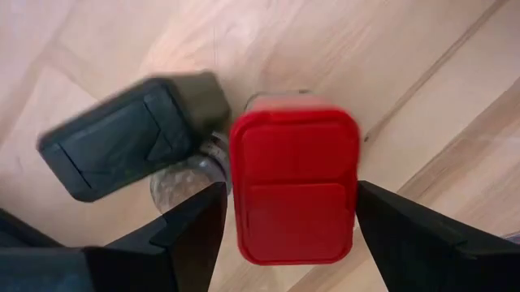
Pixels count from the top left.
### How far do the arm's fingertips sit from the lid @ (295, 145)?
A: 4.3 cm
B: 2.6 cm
B

